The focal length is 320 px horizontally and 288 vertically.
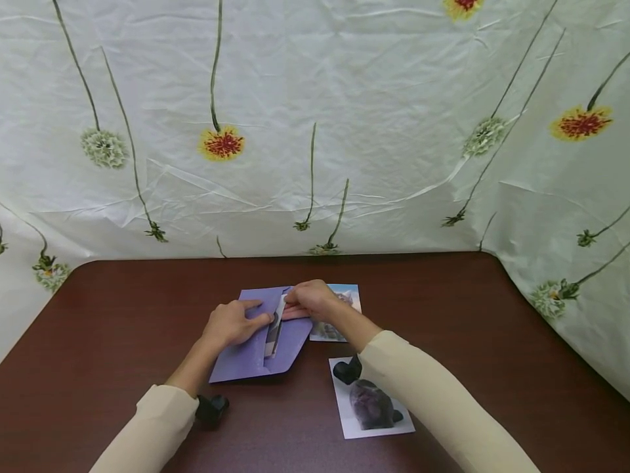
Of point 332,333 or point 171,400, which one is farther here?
point 332,333

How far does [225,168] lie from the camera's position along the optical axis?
0.537m

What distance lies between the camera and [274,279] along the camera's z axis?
0.770 m

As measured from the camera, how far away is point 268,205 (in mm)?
592

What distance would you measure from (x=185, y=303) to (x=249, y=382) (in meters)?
0.271

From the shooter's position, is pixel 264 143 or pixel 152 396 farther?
pixel 264 143

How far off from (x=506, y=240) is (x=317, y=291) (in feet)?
1.591

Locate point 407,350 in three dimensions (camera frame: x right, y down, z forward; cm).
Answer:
(11.5, 16.0, 40.6)

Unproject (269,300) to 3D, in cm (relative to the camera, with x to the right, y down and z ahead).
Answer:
(-9.1, 14.2, 62.7)

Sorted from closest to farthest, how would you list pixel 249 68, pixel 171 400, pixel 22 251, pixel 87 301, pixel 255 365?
pixel 171 400, pixel 249 68, pixel 255 365, pixel 22 251, pixel 87 301

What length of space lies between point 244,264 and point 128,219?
28.1cm

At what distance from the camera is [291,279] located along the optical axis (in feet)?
2.543

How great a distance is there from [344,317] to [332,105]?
0.350m

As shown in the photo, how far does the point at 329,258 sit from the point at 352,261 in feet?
0.196

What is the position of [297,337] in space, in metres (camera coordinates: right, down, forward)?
(-0.030, 0.188, 0.533)

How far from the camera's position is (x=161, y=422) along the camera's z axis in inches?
13.58

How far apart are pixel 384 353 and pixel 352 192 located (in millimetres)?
312

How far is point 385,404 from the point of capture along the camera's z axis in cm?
49.2

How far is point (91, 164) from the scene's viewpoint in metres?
0.535

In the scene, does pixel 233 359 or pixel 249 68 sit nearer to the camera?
pixel 249 68

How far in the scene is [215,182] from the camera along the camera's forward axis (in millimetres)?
557

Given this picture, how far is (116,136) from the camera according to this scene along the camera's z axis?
494 millimetres

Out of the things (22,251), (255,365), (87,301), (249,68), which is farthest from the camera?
(87,301)
